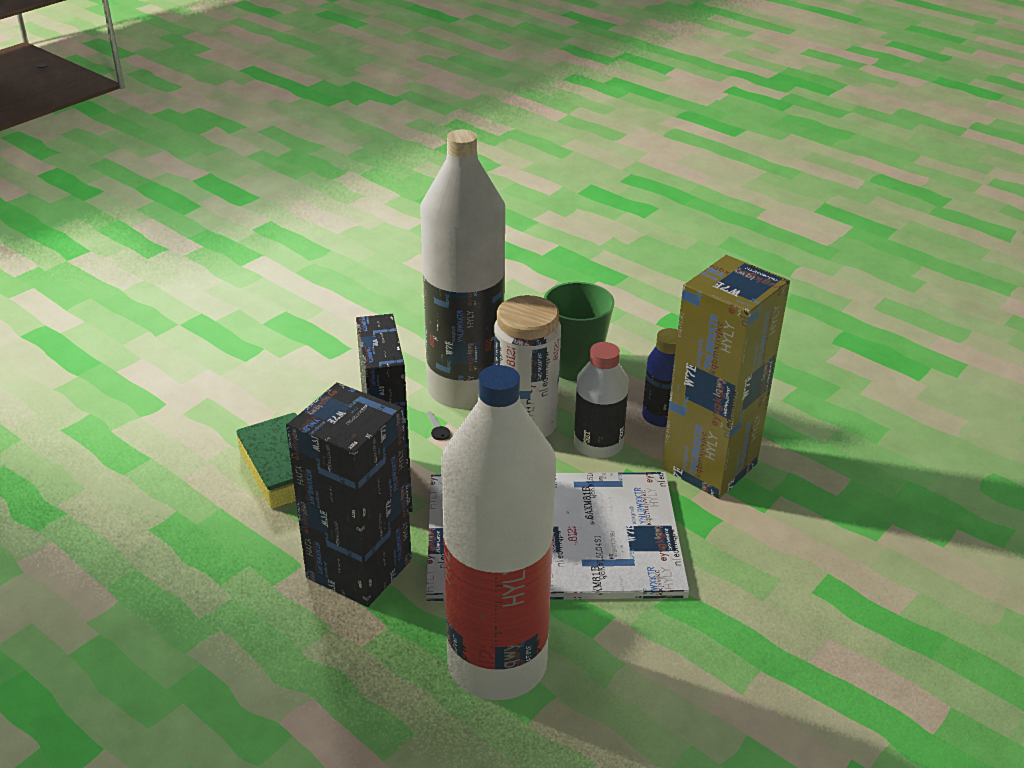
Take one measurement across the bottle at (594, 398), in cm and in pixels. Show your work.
Physical size ≈ 5.2 cm
Opposite edges: (576, 397), (626, 402)
Size in pixels = √((626 − 576)² + (402 − 397)²) = 50 px
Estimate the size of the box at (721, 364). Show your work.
Physical size ≈ 24.1 cm
Opposite edges: (700, 488), (740, 260)
Size in pixels = √((740 − 700)² + (488 − 260)²) = 231 px
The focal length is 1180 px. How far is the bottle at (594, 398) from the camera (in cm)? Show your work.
Depth = focal length × physical size / size in pixels = 1180 × 5.2 / 50 = 122.7 cm
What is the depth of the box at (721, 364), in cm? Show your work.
Depth = focal length × physical size / size in pixels = 1180 × 24.1 / 231 = 123.1 cm
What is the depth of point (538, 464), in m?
0.88
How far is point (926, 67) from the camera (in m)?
2.14
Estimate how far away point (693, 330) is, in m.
1.13
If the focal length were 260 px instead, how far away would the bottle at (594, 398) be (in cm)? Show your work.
Depth = focal length × physical size / size in pixels = 260 × 5.2 / 50 = 27.0 cm
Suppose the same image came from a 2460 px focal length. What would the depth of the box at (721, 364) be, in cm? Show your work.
Depth = focal length × physical size / size in pixels = 2460 × 24.1 / 231 = 256.6 cm
